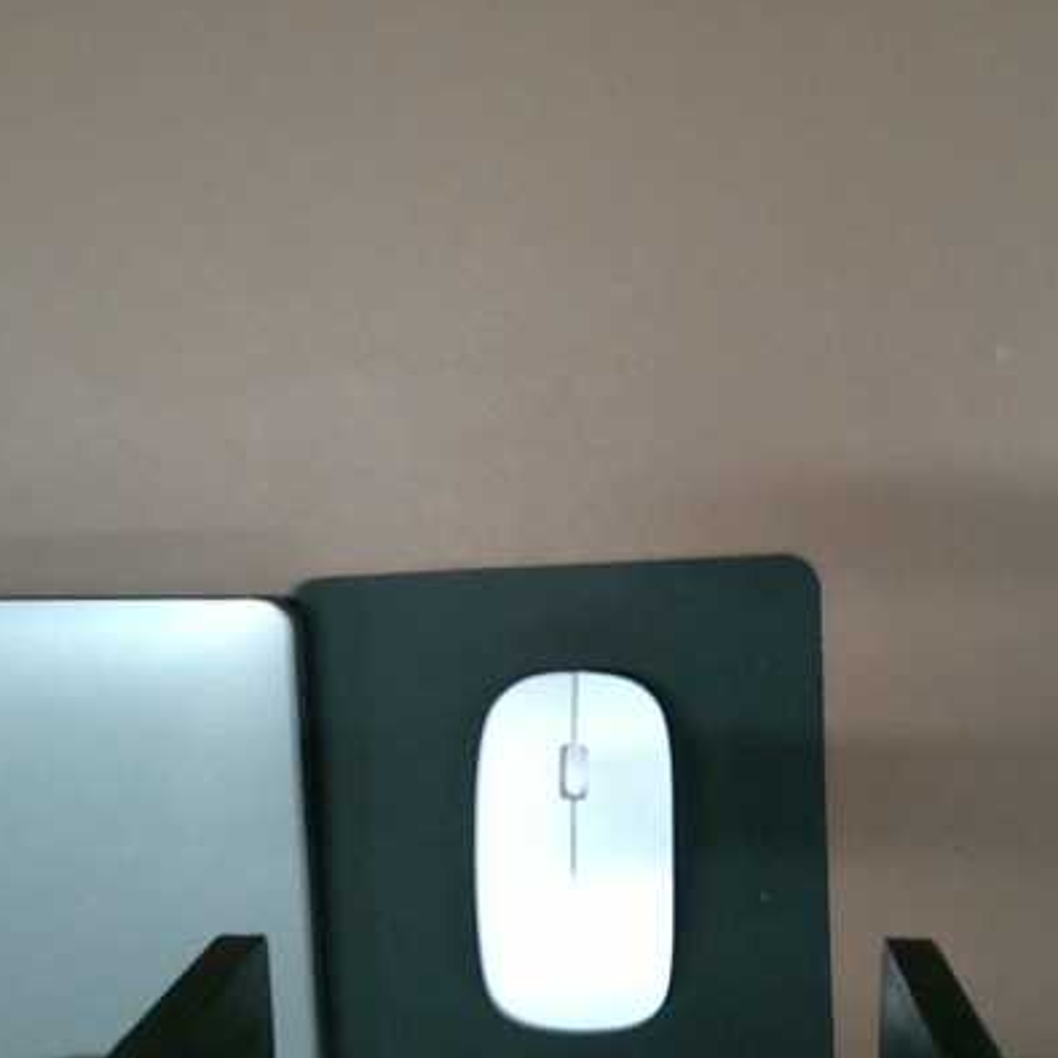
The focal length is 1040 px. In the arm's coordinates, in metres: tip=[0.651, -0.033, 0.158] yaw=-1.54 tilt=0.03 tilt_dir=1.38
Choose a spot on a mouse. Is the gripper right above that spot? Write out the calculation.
Mouse: pixel (571, 845)
Spot straight below the gripper: (620, 774)
Offset right in the picture ≈ -0.015 m
Offset up in the picture ≈ -0.021 m
Picture right, in the arm's axes = (cos(yaw), sin(yaw)) = (cos(-1.54), sin(-1.54)) = (0.031, -1.000)
Picture up, in the arm's axes = (-sin(yaw), cos(yaw)) = (1.000, 0.031)
Move = offset right · picture right + offset up · picture up = -0.015 · (0.031, -1.000) + (-0.021) · (1.000, 0.031) = (-0.021, 0.014) m
Goal = tip + move = (0.651, -0.033) + (-0.021, 0.014) = (0.630, -0.019) m
Distance to move = √((-0.021)² + 0.014²) = 0.025 m
Lined up (within 0.02 m)? 0.025 ≥ 0.02, so no
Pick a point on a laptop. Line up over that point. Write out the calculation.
Laptop: pixel (30, 828)
Spot straight below the gripper: (620, 774)
Offset right in the picture ≈ -0.184 m
Offset up in the picture ≈ -0.016 m
Picture right, in the arm's axes = (cos(yaw), sin(yaw)) = (cos(-1.54), sin(-1.54)) = (0.031, -1.000)
Picture up, in the arm's axes = (-sin(yaw), cos(yaw)) = (1.000, 0.031)
Move = offset right · picture right + offset up · picture up = -0.184 · (0.031, -1.000) + (-0.016) · (1.000, 0.031) = (-0.022, 0.184) m
Goal = tip + move = (0.651, -0.033) + (-0.022, 0.184) = (0.629, 0.151) m
Distance to move = √((-0.022)² + 0.184²) = 0.185 m
Lined up already (within 0.02 m)? 0.185 ≥ 0.02, so no
